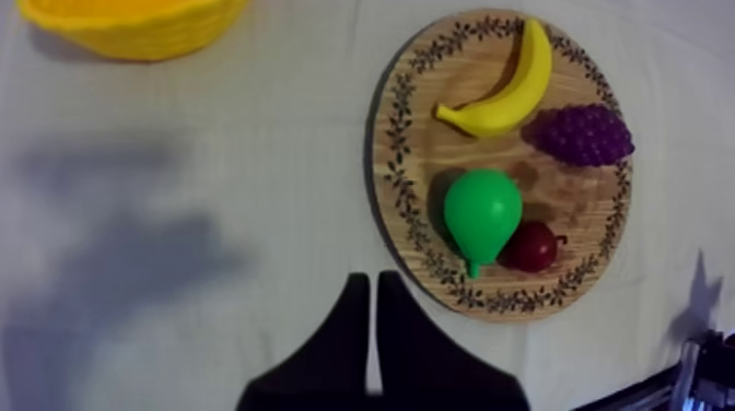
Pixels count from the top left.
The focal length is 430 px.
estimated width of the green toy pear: 6.6 cm
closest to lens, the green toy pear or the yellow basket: The yellow basket
